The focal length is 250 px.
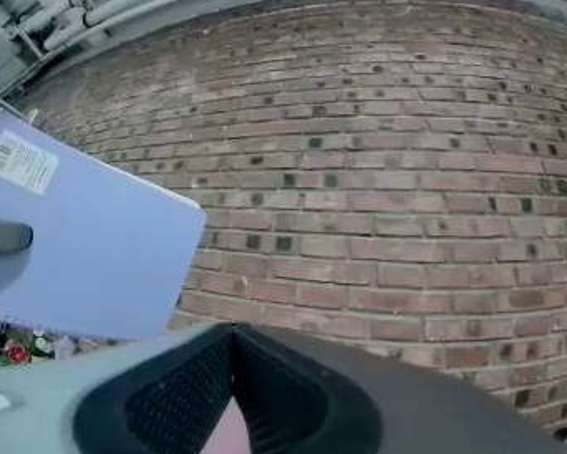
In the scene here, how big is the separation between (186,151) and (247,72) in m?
0.387

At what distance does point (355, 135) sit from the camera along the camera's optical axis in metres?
0.678

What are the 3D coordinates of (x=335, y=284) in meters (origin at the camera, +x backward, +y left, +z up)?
(-0.584, -0.121, -0.132)

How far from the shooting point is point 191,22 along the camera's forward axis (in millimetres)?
1015

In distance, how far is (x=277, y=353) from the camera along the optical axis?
0.085 m

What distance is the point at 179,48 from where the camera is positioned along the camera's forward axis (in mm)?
952

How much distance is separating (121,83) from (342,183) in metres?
1.164

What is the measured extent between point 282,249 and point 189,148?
0.459 meters

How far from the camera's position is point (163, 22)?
106.0cm

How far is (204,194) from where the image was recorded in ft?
2.296

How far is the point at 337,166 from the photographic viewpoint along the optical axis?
662 millimetres

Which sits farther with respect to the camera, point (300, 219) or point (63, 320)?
point (300, 219)

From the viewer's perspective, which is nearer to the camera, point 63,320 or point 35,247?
point 35,247

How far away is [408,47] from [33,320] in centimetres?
115.3

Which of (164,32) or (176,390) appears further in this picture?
(164,32)

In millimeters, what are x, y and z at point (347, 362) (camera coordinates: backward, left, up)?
(-81, -22, -45)

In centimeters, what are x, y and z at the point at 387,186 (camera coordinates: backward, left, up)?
(-62.6, -26.4, 9.8)

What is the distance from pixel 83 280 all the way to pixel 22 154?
13.3 cm

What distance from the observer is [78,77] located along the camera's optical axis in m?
1.107

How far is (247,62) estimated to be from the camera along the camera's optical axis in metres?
0.834

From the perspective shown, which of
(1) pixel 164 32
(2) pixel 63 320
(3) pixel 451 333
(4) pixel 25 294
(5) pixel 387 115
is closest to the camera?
(4) pixel 25 294

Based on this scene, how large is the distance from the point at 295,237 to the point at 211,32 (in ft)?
3.468

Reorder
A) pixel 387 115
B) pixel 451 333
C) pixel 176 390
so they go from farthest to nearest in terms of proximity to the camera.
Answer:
pixel 387 115, pixel 451 333, pixel 176 390
